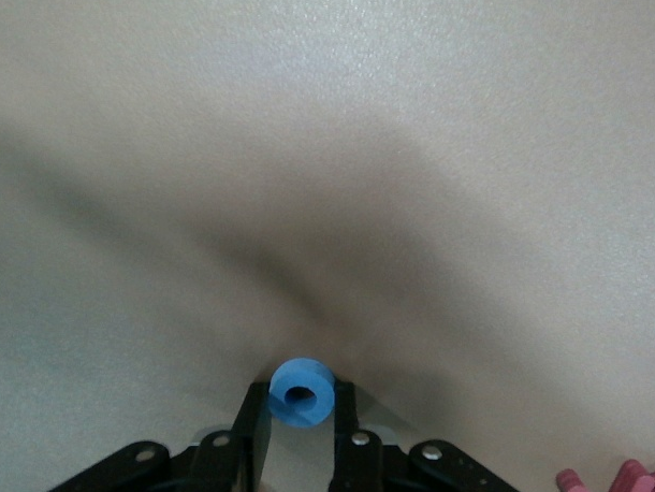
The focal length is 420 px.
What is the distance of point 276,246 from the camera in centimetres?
13.9

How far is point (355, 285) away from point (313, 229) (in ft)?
0.081

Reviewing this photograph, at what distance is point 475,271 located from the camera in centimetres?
14.2

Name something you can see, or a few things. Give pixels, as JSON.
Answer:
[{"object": "blue ring", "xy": [302, 394]}]

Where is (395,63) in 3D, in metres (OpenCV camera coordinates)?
(0.020, -0.054, 0.122)

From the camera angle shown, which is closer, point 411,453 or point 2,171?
point 411,453

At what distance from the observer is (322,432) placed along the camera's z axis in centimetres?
16.3

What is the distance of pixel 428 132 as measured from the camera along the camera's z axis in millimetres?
128

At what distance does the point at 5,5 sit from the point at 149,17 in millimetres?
40

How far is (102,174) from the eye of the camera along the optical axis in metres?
0.132

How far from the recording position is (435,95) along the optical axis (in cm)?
12.5

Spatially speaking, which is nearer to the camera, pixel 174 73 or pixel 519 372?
pixel 174 73

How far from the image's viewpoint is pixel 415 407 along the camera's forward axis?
15.9 centimetres

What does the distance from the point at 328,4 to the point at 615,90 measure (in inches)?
3.52

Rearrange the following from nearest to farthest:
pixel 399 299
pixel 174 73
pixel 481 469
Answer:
pixel 481 469 → pixel 174 73 → pixel 399 299

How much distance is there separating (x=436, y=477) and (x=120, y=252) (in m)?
0.117

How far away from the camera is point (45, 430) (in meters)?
0.163

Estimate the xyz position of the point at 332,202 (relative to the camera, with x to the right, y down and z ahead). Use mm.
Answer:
(2, -14, 135)
